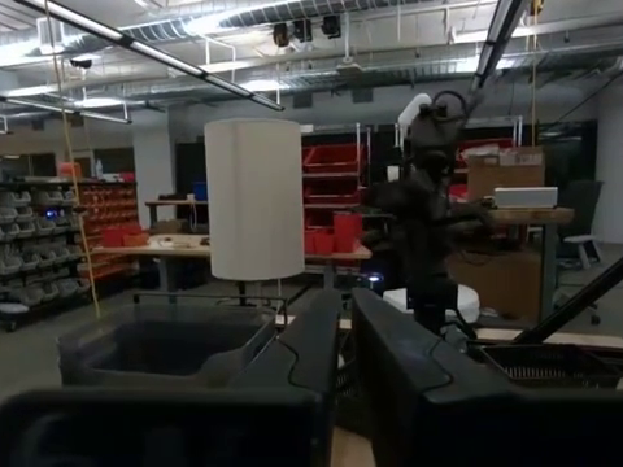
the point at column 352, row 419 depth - 21.2in
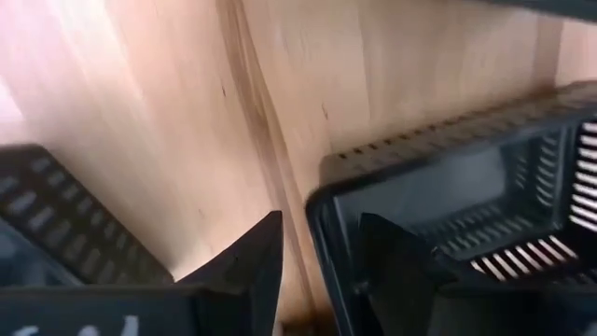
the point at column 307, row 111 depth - 5.4in
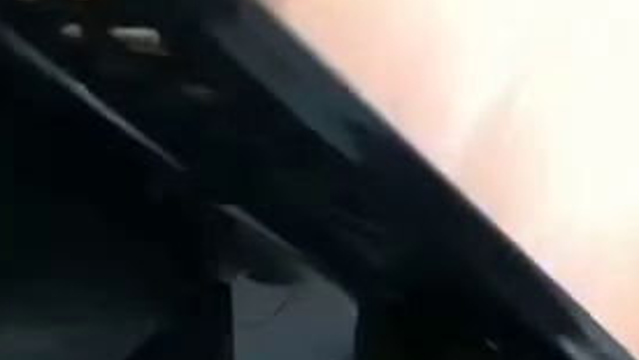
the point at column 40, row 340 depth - 4.3in
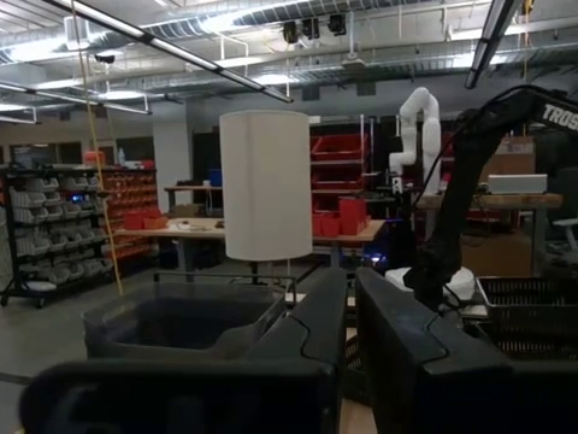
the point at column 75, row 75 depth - 182.2in
